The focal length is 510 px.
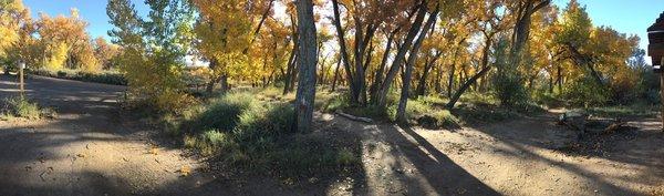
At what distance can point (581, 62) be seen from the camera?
108 feet

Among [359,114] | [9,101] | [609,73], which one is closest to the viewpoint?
[9,101]

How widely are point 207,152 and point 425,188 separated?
502 centimetres

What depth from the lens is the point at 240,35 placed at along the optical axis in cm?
2036

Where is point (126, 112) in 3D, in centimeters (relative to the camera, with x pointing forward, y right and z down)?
(1527, -620, 43)

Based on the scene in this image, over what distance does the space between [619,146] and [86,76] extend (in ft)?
101

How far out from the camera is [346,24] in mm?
24469

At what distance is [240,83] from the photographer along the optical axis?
50844mm

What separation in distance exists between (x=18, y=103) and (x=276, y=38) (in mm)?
19058

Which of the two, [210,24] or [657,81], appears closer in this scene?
[210,24]

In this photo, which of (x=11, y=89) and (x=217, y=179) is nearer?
(x=217, y=179)

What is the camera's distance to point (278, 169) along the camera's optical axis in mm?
10781

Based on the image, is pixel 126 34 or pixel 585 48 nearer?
pixel 126 34

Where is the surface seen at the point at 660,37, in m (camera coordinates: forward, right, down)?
(8.60, 5.58, -1.04)

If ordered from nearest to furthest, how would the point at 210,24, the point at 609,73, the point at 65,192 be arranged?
the point at 65,192
the point at 210,24
the point at 609,73

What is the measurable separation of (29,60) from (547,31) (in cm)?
3846

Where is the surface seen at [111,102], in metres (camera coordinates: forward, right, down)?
(16.86, -7.36, 0.15)

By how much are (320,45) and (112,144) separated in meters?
27.8

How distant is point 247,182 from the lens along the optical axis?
10.2m

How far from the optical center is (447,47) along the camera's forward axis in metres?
29.7

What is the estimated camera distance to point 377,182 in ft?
34.1

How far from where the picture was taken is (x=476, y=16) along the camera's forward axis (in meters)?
24.7

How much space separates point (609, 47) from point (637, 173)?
25277mm
